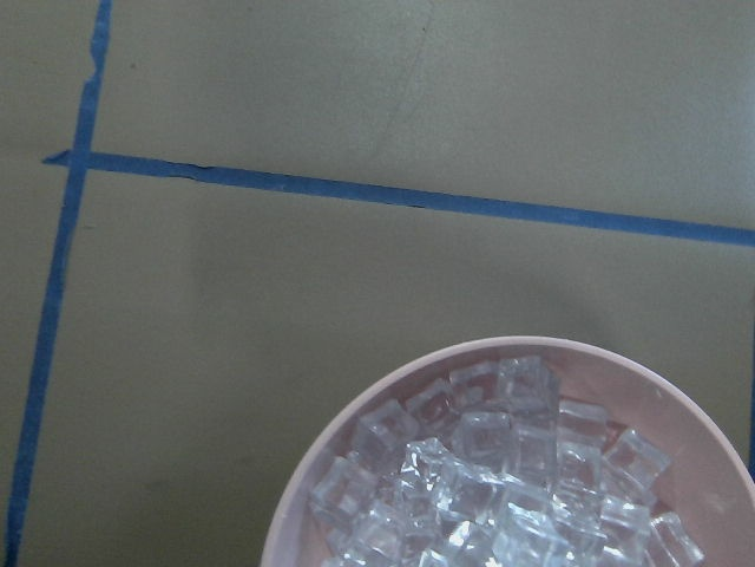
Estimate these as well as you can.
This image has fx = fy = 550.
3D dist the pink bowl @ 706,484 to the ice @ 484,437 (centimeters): 9.5
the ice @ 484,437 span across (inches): 1.1
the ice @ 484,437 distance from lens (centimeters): 25.4
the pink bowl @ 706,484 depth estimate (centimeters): 23.4
